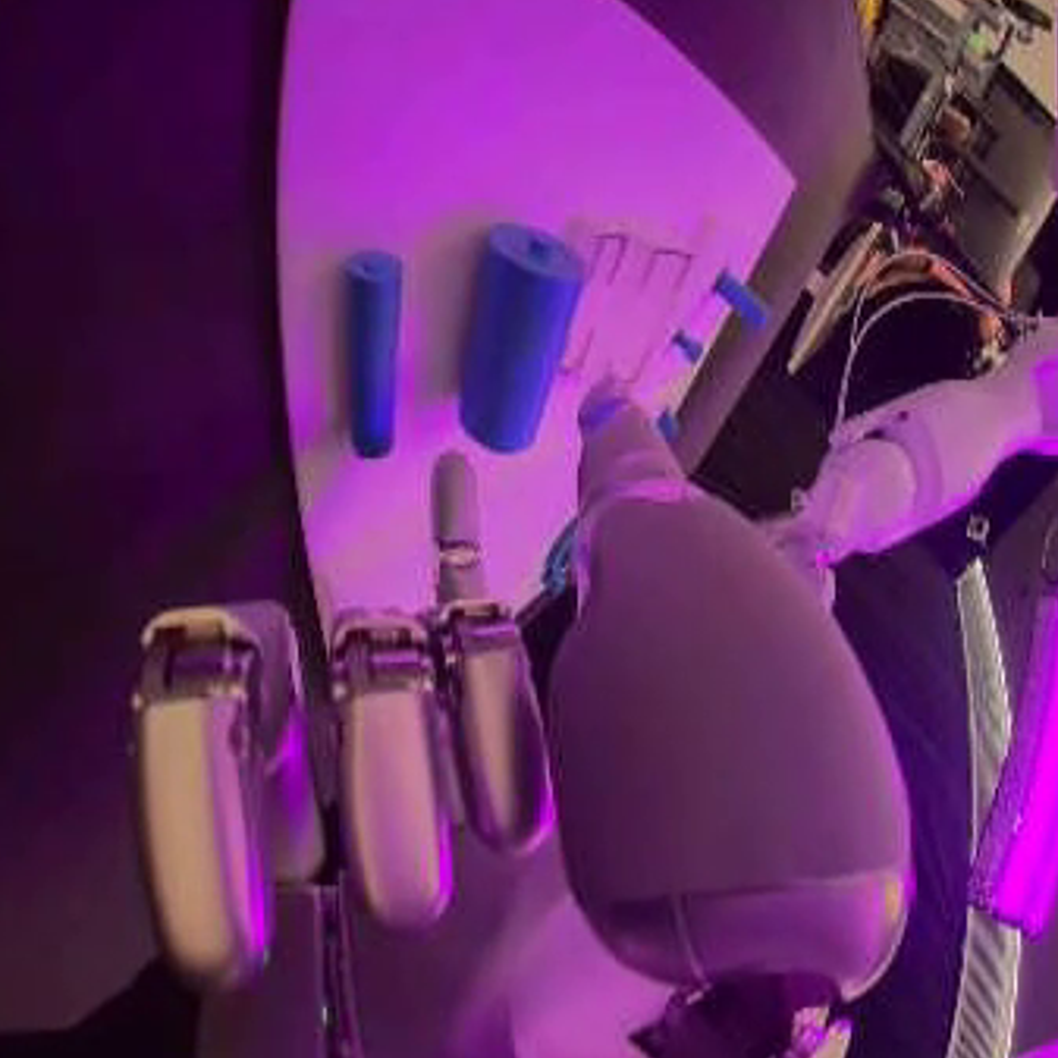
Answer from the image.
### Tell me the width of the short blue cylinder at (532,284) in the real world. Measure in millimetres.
~29 millimetres

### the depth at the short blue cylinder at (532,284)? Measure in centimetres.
~11.1 centimetres

